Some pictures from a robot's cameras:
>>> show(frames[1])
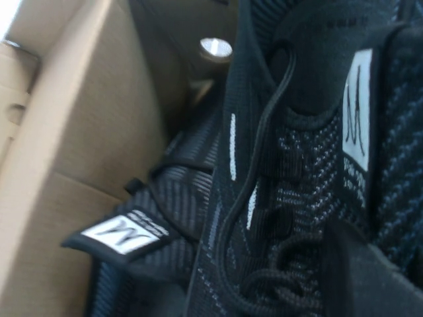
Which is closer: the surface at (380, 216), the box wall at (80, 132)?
The surface at (380, 216)

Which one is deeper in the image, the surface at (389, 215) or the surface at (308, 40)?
The surface at (308, 40)

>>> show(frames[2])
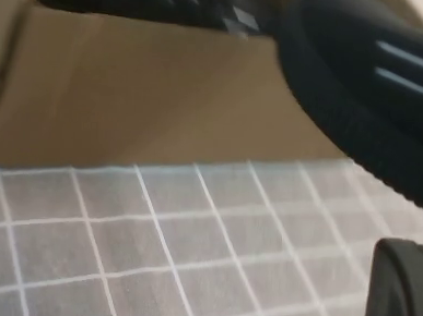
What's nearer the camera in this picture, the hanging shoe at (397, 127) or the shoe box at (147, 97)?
The hanging shoe

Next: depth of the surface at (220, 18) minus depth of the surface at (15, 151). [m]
0.132 meters

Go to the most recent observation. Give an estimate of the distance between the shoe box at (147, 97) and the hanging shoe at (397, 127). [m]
0.168 meters

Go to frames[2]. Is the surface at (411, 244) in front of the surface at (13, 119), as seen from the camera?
Yes

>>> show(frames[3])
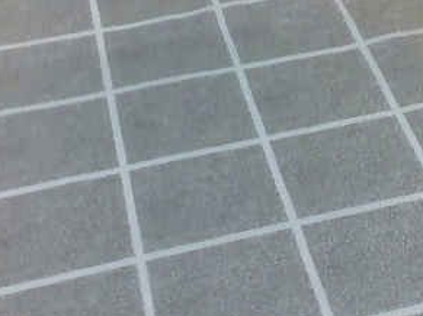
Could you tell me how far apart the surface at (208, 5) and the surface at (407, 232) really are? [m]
0.138 meters

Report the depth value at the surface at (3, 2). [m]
0.371 meters

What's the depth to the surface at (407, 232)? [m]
0.269 meters

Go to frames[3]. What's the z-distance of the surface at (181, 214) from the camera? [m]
0.283 meters

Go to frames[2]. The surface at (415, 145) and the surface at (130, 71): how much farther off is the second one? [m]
0.105 meters

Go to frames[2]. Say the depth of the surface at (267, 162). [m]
0.511 meters

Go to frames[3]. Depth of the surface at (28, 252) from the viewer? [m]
0.278 meters

